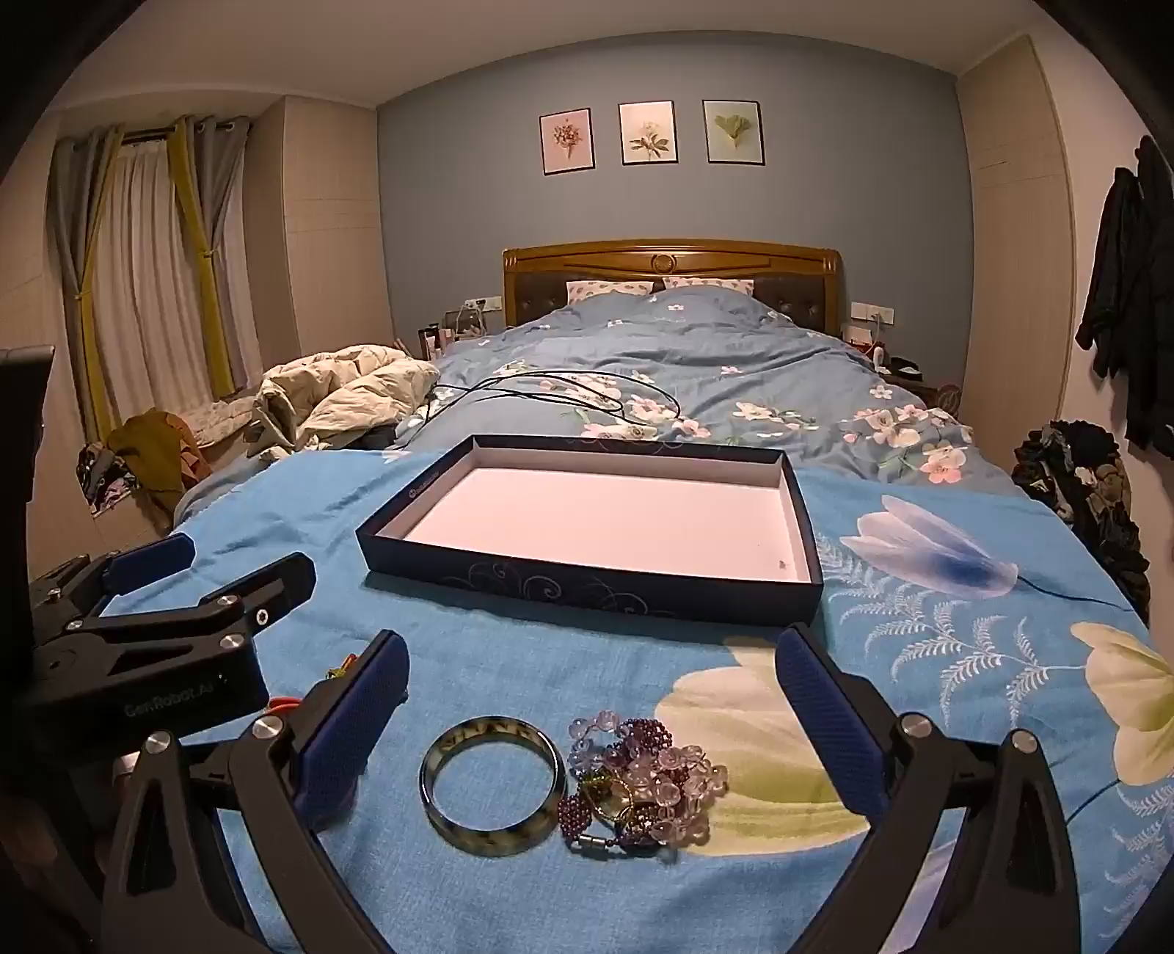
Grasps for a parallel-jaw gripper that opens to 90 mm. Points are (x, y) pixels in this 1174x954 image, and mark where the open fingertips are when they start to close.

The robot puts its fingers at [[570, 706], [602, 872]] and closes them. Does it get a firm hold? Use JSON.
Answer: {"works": false, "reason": "slips"}

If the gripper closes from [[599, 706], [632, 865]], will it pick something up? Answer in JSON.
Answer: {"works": true}

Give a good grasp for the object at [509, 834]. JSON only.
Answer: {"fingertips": [[587, 879], [619, 698]]}

